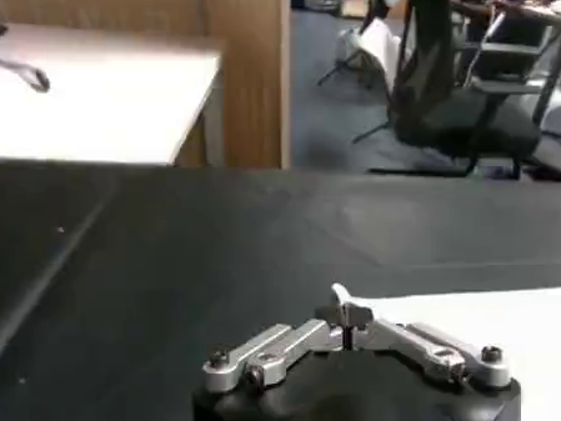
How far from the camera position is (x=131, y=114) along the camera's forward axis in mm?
590

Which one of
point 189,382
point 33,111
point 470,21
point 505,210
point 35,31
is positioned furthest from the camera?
point 470,21

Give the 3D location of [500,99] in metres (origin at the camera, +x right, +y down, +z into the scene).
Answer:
(0.703, -0.355, 1.249)

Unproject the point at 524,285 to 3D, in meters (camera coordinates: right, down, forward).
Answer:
(0.190, 0.059, 0.302)

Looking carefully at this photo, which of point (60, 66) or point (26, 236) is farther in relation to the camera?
point (60, 66)

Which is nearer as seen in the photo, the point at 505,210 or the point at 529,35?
the point at 505,210

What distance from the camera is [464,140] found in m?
1.41

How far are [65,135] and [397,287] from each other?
439 millimetres

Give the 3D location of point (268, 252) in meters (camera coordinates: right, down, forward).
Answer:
(-0.009, 0.034, 0.334)

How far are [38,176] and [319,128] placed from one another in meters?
2.31

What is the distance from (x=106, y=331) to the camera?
0.27 metres

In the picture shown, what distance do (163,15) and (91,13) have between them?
16.8 cm

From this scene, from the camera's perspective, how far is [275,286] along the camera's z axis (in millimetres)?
303

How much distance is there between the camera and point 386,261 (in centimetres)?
32.5

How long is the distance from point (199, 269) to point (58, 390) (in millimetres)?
114

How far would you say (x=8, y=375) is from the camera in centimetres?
24.6

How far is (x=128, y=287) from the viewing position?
0.989 ft

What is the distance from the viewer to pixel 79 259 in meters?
0.33

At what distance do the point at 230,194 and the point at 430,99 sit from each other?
1.24 meters

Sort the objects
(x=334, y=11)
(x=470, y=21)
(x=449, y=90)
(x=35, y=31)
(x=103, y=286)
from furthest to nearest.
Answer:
(x=334, y=11), (x=470, y=21), (x=449, y=90), (x=35, y=31), (x=103, y=286)

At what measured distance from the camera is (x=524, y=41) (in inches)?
130.51

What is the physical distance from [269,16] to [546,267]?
0.68 metres
